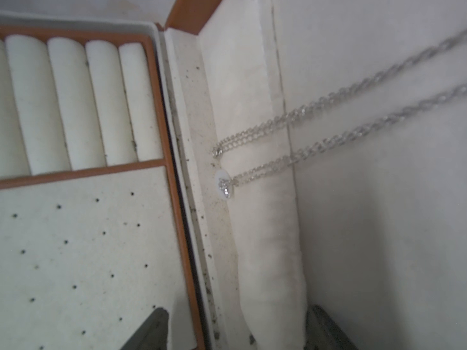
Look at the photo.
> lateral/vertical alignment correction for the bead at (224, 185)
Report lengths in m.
0.008 meters to the left, then 0.037 meters up
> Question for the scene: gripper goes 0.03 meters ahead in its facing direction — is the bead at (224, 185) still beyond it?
Yes
